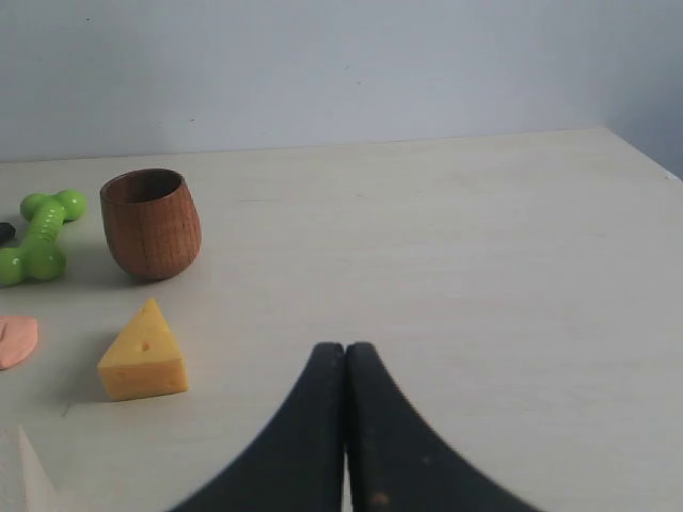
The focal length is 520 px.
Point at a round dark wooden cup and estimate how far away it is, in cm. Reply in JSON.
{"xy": [153, 232], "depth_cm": 39.5}
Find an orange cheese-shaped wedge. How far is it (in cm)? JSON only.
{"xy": [143, 365], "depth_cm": 31.0}
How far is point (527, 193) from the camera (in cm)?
53.5
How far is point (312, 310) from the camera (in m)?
0.393
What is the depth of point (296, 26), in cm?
57.9
